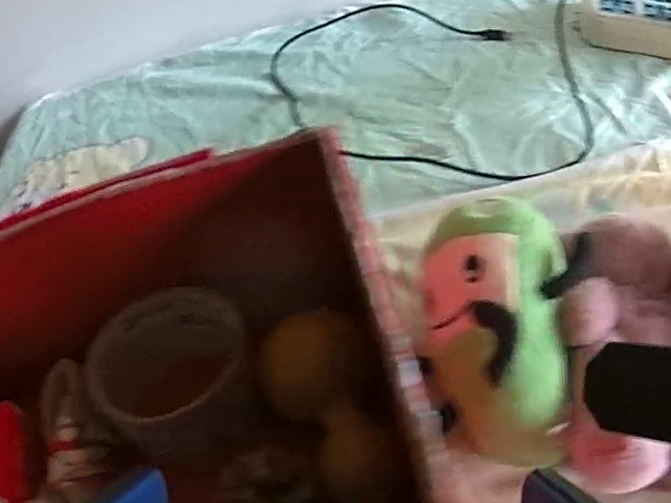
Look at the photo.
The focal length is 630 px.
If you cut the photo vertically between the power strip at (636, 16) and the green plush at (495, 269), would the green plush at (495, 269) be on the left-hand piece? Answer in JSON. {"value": "yes"}
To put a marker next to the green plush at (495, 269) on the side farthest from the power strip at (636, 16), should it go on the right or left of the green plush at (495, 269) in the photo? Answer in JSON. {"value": "left"}
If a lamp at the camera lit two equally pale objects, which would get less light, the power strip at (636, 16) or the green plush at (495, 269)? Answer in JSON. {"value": "the power strip"}
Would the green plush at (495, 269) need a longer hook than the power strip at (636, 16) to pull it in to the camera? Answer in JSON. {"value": "no"}
